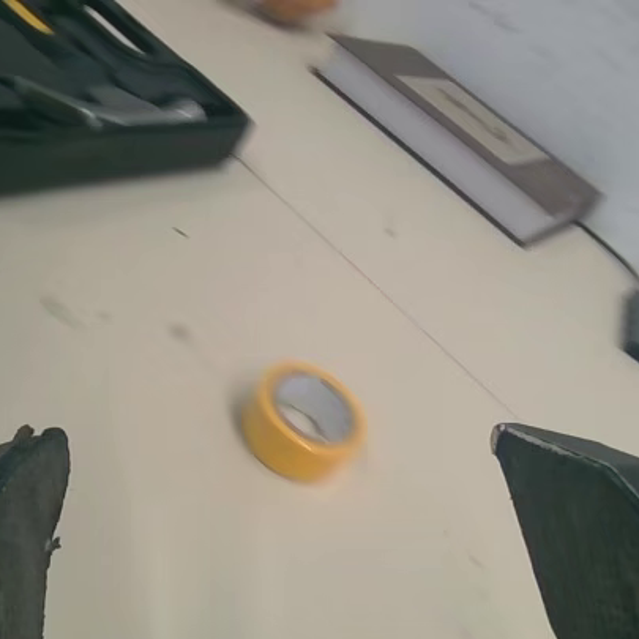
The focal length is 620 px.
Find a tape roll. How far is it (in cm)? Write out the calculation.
Position in the image: (302, 422)
Endpoints: (255, 392), (350, 455)
Size in the image = sqrt((350 - 255)^2 + (455 - 392)^2) = 114 px
True size ≈ 4.2 cm
Distance from the camera = focal length * true size / size in the image = 620 * 4.2 / 114 = 22.8 cm
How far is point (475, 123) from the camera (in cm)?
56.8
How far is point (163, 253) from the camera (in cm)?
29.6
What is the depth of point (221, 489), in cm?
21.7
